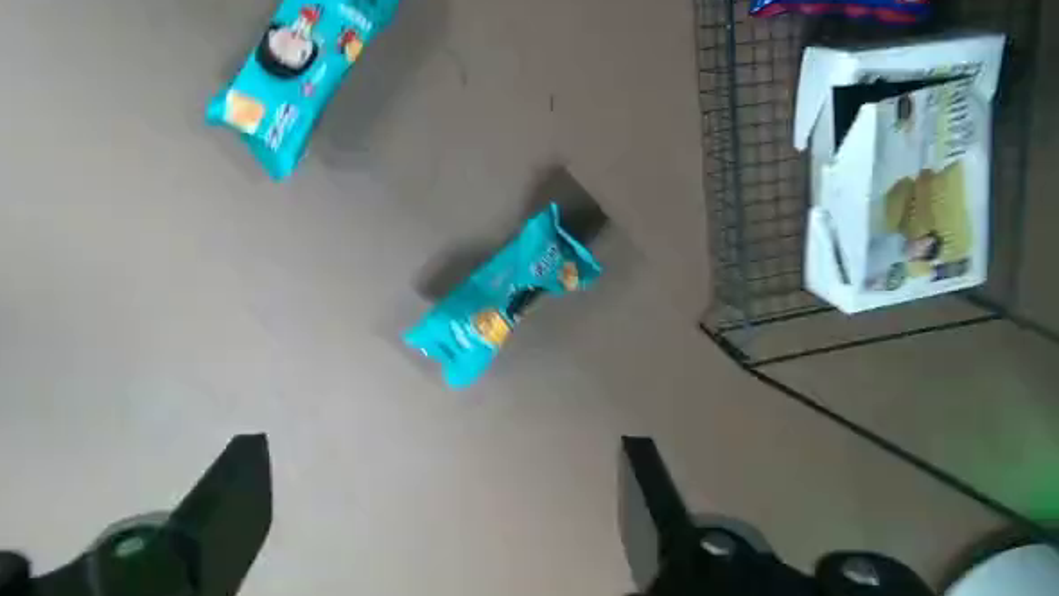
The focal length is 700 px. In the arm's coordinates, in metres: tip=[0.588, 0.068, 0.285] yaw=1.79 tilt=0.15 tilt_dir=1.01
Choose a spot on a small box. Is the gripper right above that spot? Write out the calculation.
Small box: pixel (894, 173)
Going straight down, the gripper lands at: (424, 195)
Gap right in the picture: about 0.264 m
Gap up in the picture: about 0.019 m
Picture right, in the arm's axes = (cos(yaw), sin(yaw)) = (cos(1.79), sin(1.79)) = (-0.217, 0.976)
Picture up, in the arm's axes = (-sin(yaw), cos(yaw)) = (-0.976, -0.217)
Move = gap right * picture right + gap up * picture up = 0.264 * (-0.217, 0.976) + 0.019 * (-0.976, -0.217) = (-0.076, 0.254) m
New position = tip + move = (0.588, 0.068) + (-0.076, 0.254) = (0.512, 0.322) m
Distance to move = sqrt((-0.076)^2 + 0.254^2) = 0.265 m
Lined up (within 0.02 m)? 0.265 >= 0.02, so no
